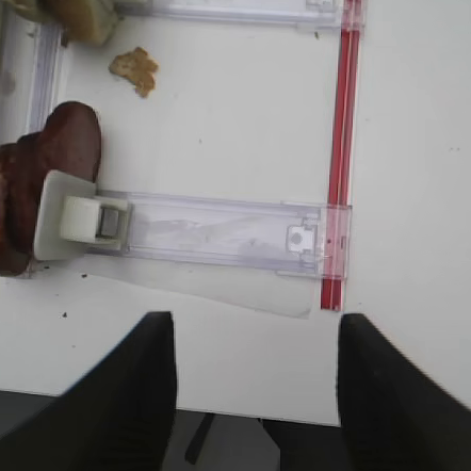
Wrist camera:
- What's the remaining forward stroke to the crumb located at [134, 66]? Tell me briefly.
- Estimated 19.2 cm.
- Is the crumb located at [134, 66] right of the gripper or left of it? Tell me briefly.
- Hmm, left.
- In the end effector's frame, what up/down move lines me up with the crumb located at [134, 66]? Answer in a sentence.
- Move 4.2 cm up.
